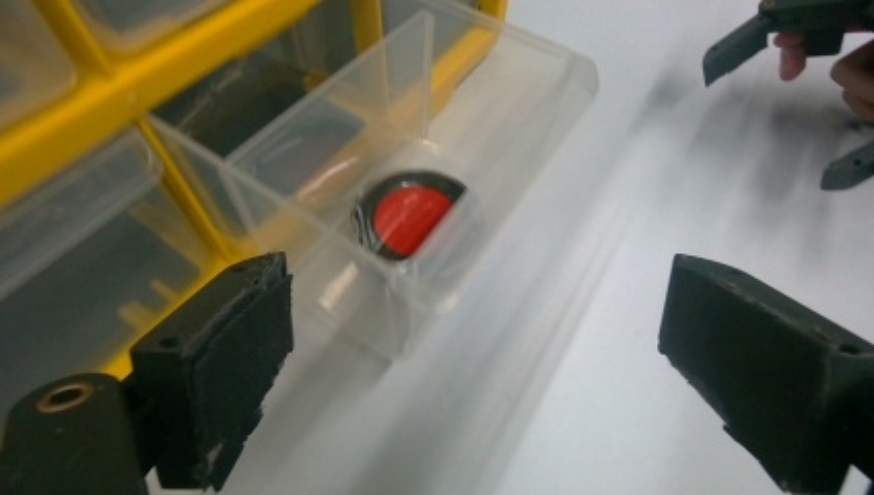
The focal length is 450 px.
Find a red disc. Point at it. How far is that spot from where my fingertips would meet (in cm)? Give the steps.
Where the fingertips would meet: pixel (475, 277), depth ≈ 11.4 cm
Red disc: pixel (413, 207), depth ≈ 21.2 cm
Forward = object depth - fingertip depth = 21.2 - 11.4 = 9.8 cm
Right of the fingertips ≈ -2.1 cm
Down from the fingertips ≈ -2.7 cm
Straight-line distance = sqrt(forward^2 + right^2 + down^2) = sqrt(9.8^2 + (-2.1)^2 + (-2.7)^2) = 10.4 cm
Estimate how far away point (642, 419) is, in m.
0.196
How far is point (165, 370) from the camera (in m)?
0.062
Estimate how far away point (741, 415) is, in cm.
7.5
